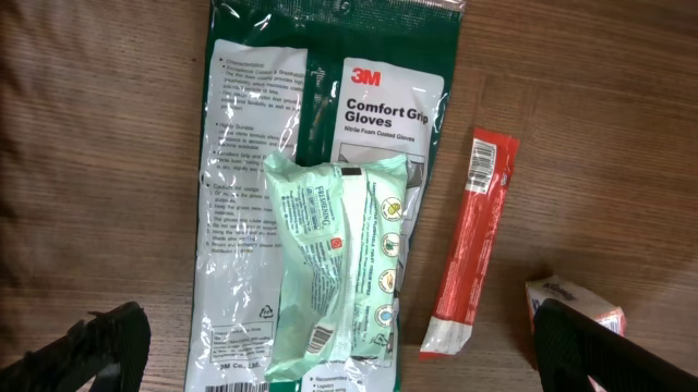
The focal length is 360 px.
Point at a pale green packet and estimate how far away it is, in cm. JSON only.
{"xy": [335, 199], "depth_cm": 18.0}
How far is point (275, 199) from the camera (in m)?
0.173
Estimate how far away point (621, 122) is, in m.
0.237
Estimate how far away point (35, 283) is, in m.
0.205
